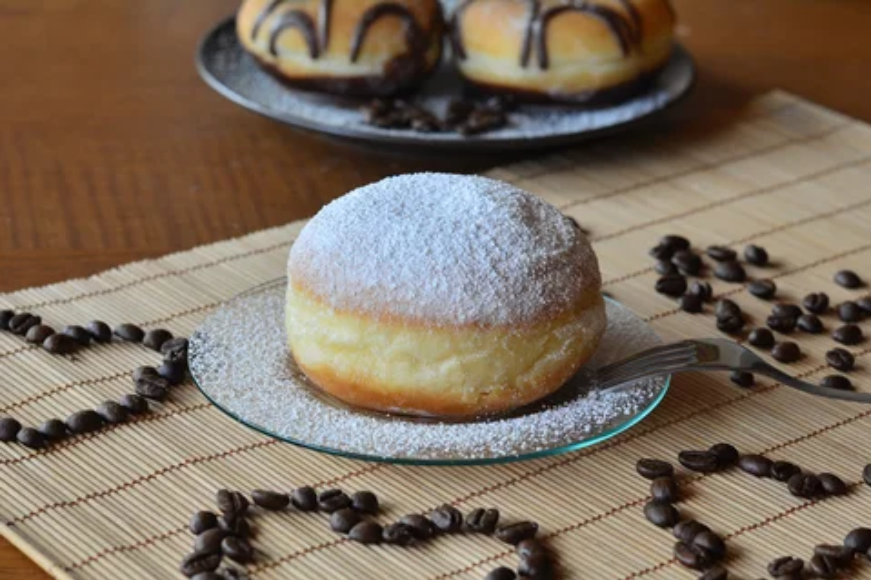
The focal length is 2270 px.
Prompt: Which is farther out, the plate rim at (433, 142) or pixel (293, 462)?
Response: the plate rim at (433, 142)

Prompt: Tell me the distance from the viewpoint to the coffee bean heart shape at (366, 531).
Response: 613 mm

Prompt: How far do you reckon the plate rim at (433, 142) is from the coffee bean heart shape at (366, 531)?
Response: 258 mm

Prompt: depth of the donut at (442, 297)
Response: 638 mm

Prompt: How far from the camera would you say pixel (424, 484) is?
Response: 642 mm

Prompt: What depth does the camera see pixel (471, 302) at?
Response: 638 mm

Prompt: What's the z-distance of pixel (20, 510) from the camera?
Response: 621 mm

